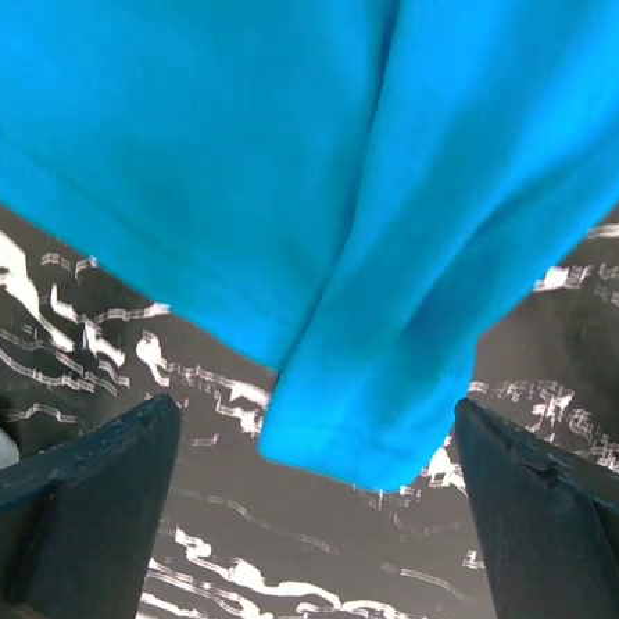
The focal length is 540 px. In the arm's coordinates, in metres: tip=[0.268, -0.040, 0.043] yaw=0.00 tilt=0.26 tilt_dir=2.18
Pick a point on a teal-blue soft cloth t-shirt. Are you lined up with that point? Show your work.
Teal-blue soft cloth t-shirt: pixel (342, 181)
Where the gripper would land: (330, 352)
Error right in the picture ≈ 0.001 m
Error up in the picture ≈ 0.054 m
Picture right, in the arm's axes = (cos(yaw), sin(yaw)) = (cos(0.00), sin(0.00)) = (1.000, 0.000)
Picture up, in the arm's axes = (-sin(yaw), cos(yaw)) = (0.000, 1.000)
Move = error right * picture right + error up * picture up = 0.001 * (1.000, 0.000) + 0.054 * (0.000, 1.000) = (0.001, 0.054) m
New position = tip + move = (0.268, -0.040) + (0.001, 0.054) = (0.269, 0.014) m
Distance to move = sqrt(0.001^2 + 0.054^2) = 0.054 m
Lined up (within 0.02 m)? 0.054 >= 0.02, so no
